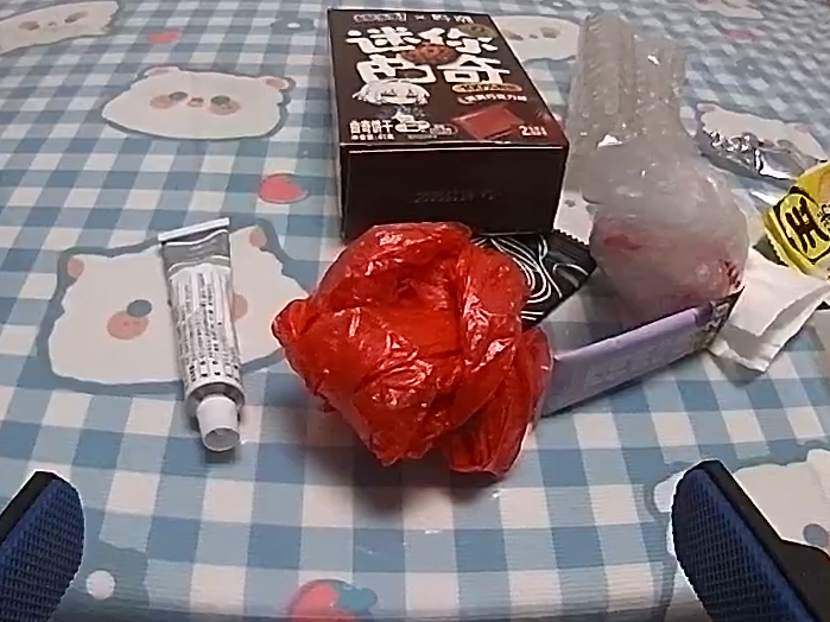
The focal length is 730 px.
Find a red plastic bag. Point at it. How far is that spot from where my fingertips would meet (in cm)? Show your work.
Where the fingertips would meet: at (374, 472), depth: about 13.1 cm
Red plastic bag: at (412, 340), depth: about 20.0 cm
Forward = object depth - fingertip depth = 20.0 - 13.1 = 6.9 cm
Right of the fingertips: about 1.0 cm
Down from the fingertips: about -1.9 cm
Straight-line distance = sqrt(forward^2 + right^2 + down^2) = sqrt(6.9^2 + 1.0^2 + (-1.9)^2) = 7.2 cm
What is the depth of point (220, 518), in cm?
20.4
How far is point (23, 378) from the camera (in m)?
0.236
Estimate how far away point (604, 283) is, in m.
0.292
